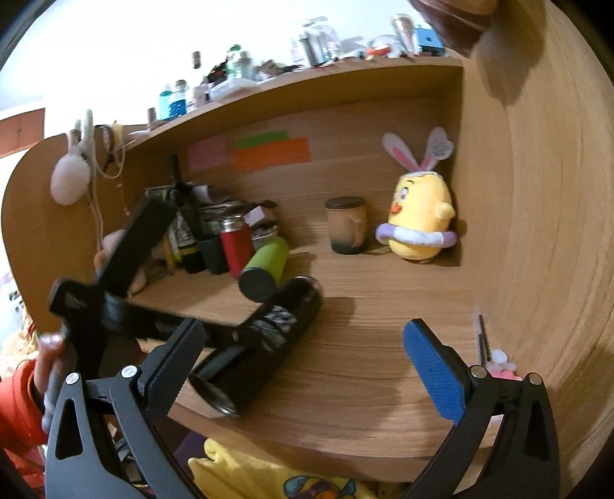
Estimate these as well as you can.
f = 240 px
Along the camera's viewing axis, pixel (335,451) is 15 cm out.
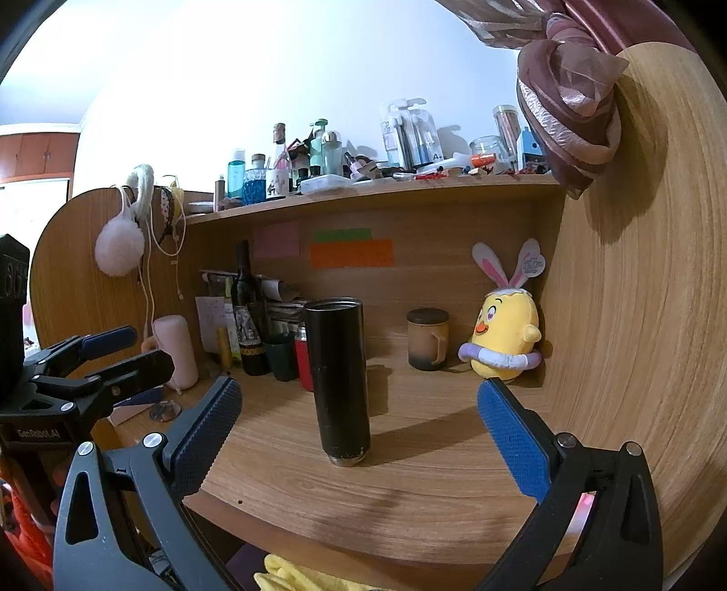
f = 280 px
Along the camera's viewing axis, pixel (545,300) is 45 cm out.
